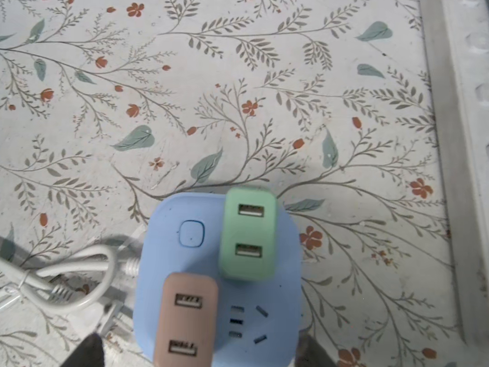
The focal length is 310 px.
Best lateral move for the gripper to line up with the green plug at (248, 237): right.
Considering the brownish-pink plug at (189, 326) and the pale blue square socket block at (257, 364), the object closer to the gripper's fingertips is the brownish-pink plug.
the on-screen vertical direction for getting the green plug at (248, 237) to the brownish-pink plug at (189, 326) is down
